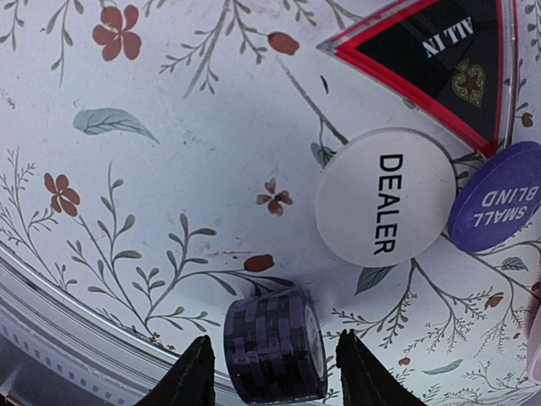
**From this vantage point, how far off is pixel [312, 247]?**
3.7 in

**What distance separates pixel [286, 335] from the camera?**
2.9 in

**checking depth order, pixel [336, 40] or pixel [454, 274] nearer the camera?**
Pixel [336, 40]

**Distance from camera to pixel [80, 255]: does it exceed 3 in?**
Yes

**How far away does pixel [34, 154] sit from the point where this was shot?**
3.2 in

